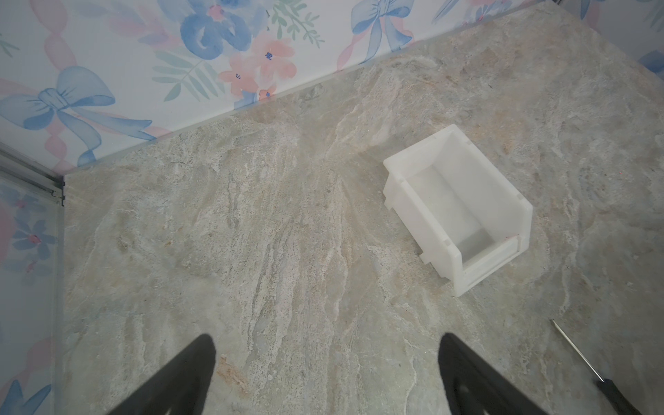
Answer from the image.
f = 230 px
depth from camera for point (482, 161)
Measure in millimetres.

303 mm

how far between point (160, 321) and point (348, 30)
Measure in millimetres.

544 mm

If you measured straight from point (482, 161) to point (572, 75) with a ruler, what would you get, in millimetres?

362 mm

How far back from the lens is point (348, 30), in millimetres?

439 mm

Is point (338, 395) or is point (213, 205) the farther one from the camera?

point (213, 205)

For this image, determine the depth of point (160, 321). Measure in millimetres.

314 mm

